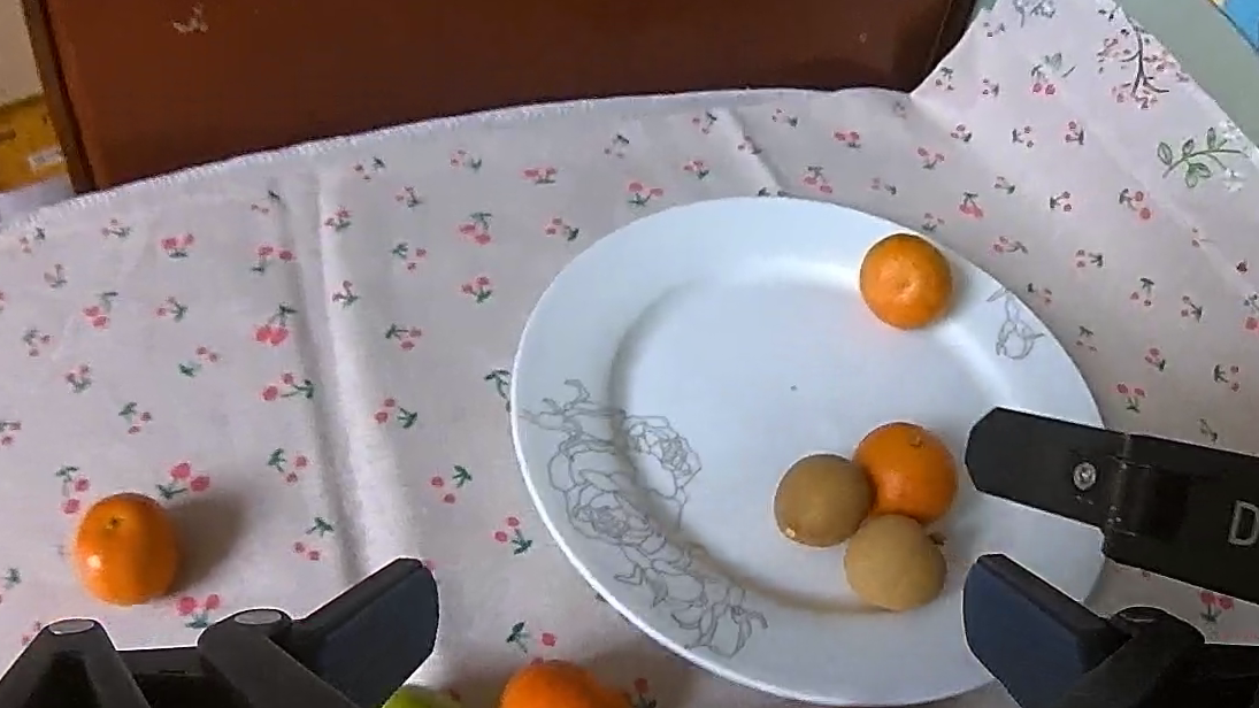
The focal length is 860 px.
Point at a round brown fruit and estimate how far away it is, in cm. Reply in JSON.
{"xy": [820, 501], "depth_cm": 23.6}
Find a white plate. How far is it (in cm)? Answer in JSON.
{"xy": [712, 346], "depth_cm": 30.0}
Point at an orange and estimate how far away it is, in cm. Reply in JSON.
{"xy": [124, 553], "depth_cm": 19.1}
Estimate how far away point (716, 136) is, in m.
0.389
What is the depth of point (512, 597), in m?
0.230
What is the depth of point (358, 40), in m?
0.318
